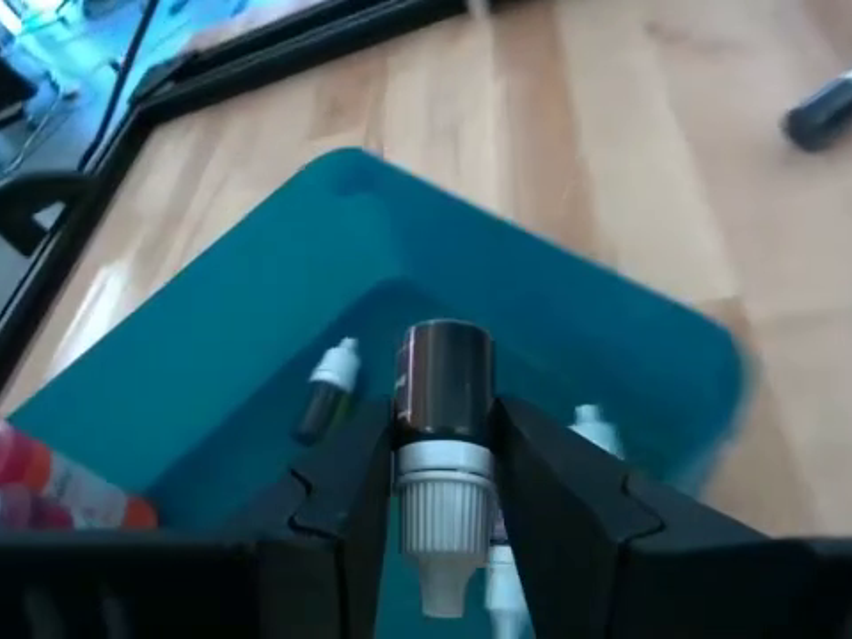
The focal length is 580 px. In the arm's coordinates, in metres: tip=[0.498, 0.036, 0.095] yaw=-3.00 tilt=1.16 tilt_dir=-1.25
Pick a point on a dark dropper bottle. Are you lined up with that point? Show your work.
Dark dropper bottle: pixel (441, 400)
Going straight down, the gripper lands at: (447, 425)
Error right in the picture ≈ 0.002 m
Error up in the picture ≈ -0.004 m
Picture right, in the arm's axes = (cos(yaw), sin(yaw)) = (cos(-3.00), sin(-3.00)) = (-0.990, -0.141)
Picture up, in the arm's axes = (-sin(yaw), cos(yaw)) = (0.141, -0.990)
Move = error right × picture right + error up × picture up = 0.002 × (-0.990, -0.141) + (-0.004) × (0.141, -0.990) = (-0.003, 0.004) m
Goal = tip + move = (0.498, 0.036) + (-0.003, 0.004) = (0.495, 0.040) m
Length of the move = √((-0.003)² + 0.004²) = 0.005 m
Lined up (within 0.02 m)? 0.005 < 0.02, so yes
